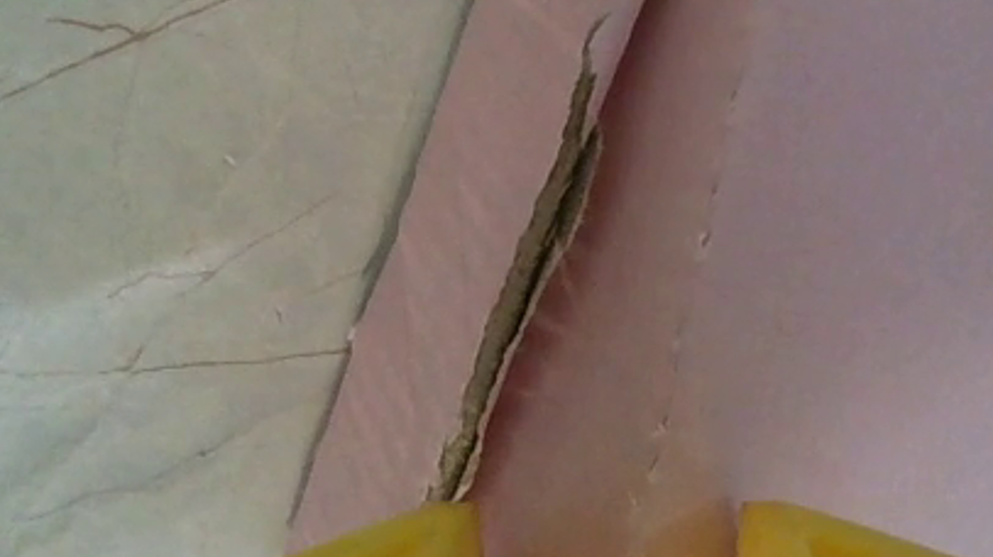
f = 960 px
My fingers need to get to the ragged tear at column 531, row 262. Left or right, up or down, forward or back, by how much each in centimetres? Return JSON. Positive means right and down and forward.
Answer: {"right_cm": -0.7, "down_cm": -2.6, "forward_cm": 1.2}
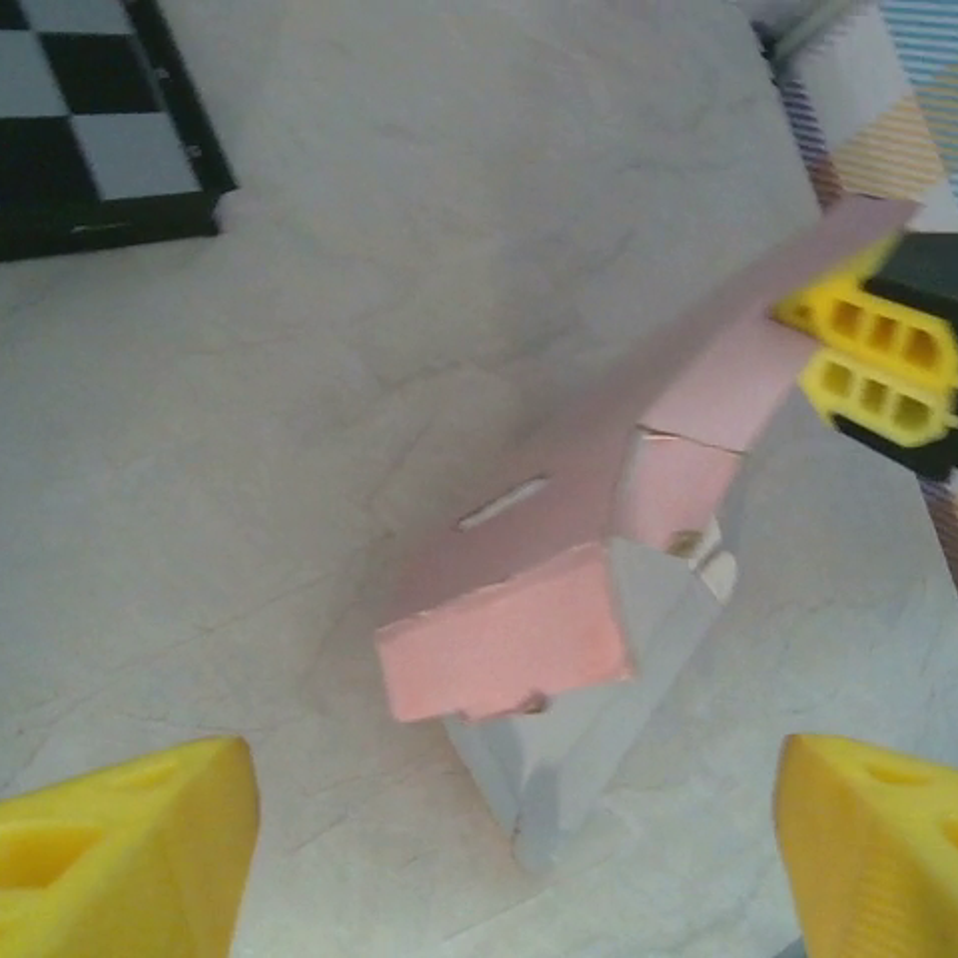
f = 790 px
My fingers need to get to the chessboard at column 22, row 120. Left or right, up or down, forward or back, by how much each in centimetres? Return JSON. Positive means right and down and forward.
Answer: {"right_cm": -19.7, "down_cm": -6.6, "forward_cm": 27.9}
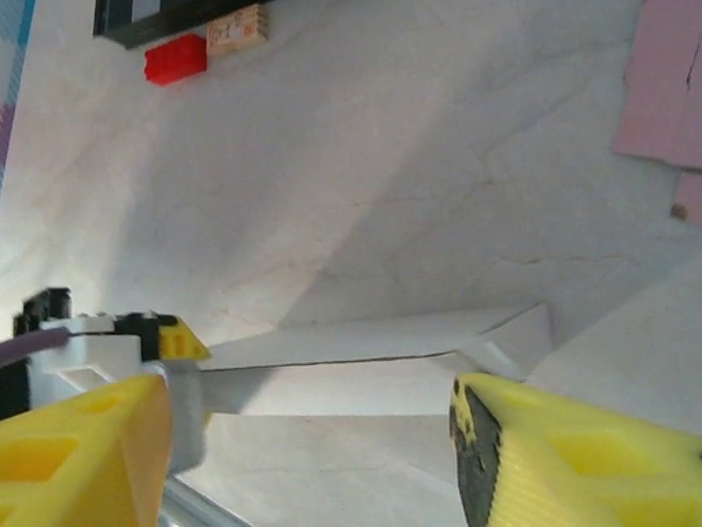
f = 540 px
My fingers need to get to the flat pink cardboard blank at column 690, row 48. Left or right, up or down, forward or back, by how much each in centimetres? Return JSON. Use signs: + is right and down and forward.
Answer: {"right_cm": 20.4, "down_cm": -2.0, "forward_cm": 22.1}
